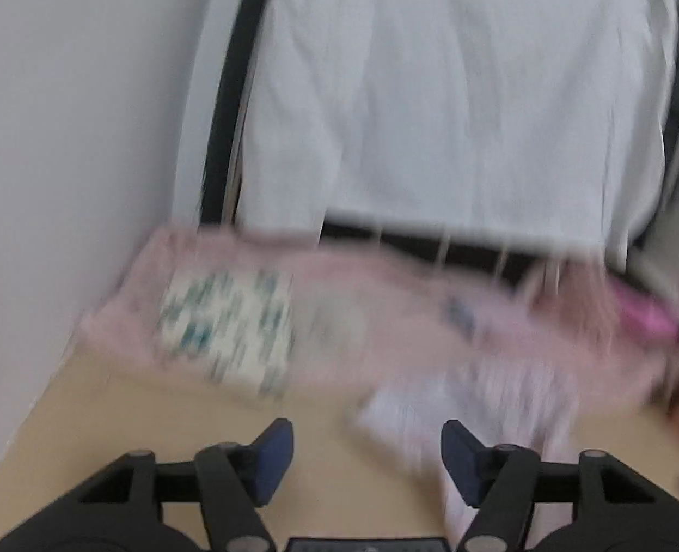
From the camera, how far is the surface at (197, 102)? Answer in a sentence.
The surface at (197, 102) sits about 68.6 cm away.
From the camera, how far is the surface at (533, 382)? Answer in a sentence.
The surface at (533, 382) sits about 42.7 cm away.
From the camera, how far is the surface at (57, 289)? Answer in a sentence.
The surface at (57, 289) sits about 34.8 cm away.
